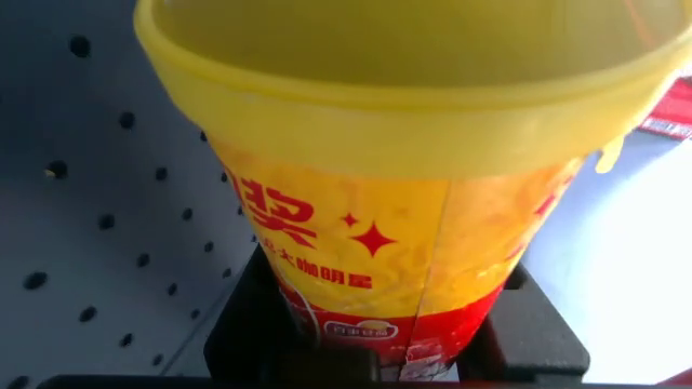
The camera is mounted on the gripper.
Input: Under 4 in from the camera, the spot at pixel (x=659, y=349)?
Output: no
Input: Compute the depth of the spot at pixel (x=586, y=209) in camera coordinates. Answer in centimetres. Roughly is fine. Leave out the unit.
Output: 28
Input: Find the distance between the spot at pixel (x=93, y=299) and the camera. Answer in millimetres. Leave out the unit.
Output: 116
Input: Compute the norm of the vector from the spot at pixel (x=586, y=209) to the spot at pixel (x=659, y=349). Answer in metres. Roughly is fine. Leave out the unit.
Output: 0.11
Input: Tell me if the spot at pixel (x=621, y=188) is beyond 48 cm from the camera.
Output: no
